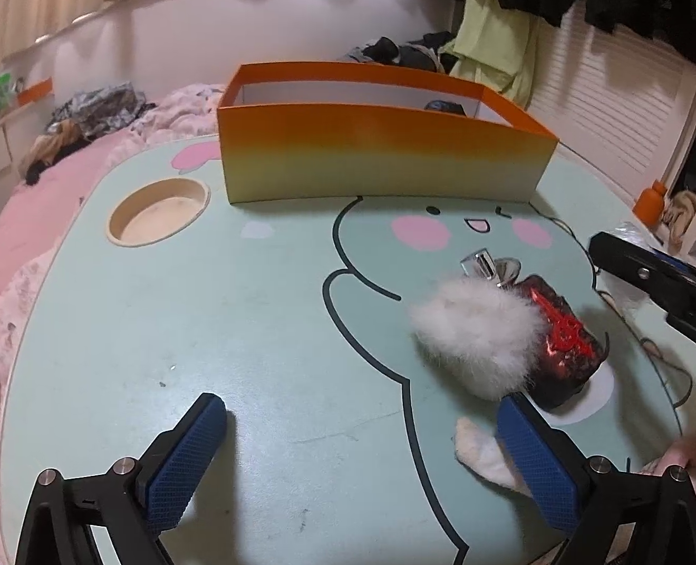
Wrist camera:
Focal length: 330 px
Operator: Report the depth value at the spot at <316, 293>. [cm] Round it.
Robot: It's about 16 cm away.
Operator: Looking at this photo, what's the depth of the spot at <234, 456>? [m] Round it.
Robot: About 0.10 m.
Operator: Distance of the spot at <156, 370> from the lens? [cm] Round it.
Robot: About 12 cm.
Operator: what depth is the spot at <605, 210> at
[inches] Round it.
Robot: Approximately 11 in.
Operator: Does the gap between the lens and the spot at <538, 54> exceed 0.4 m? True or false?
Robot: true
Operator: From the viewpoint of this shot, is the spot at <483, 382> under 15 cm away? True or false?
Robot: true
